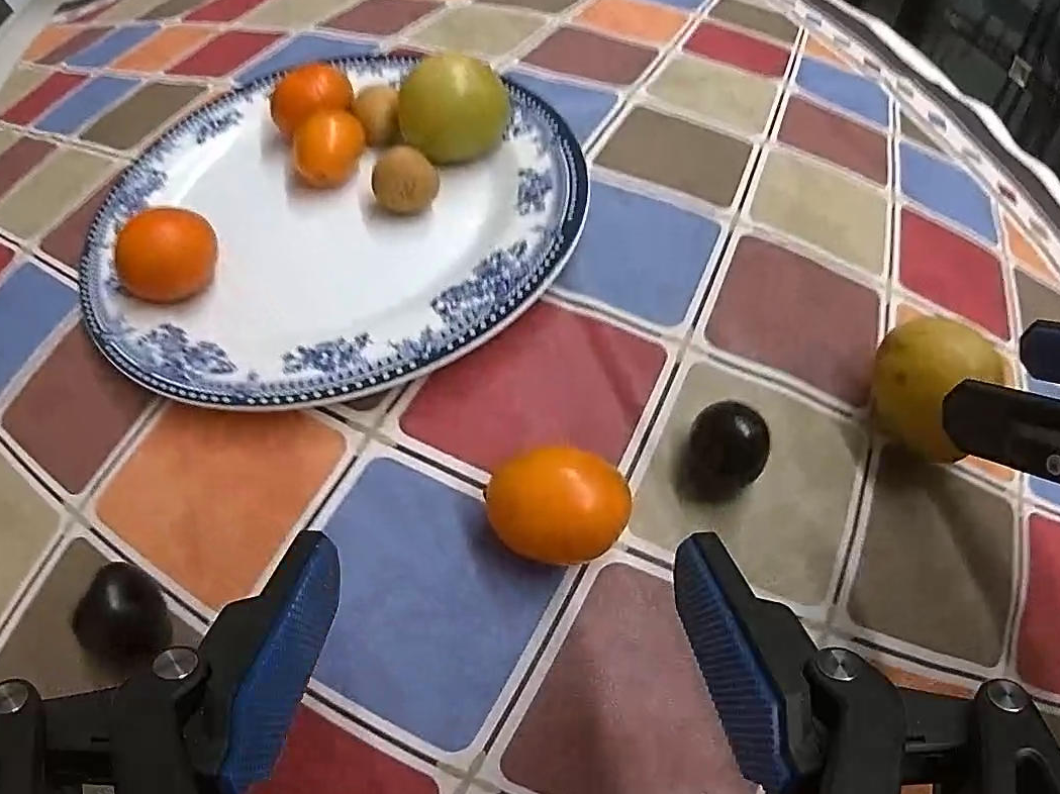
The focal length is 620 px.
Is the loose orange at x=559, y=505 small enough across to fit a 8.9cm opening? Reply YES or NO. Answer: YES.
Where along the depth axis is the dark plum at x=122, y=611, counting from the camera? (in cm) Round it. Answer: About 13cm.
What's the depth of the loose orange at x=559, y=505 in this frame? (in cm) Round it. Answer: About 15cm.
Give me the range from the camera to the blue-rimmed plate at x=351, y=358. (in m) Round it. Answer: About 0.19m.
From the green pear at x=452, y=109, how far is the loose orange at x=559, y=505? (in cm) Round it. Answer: About 17cm.
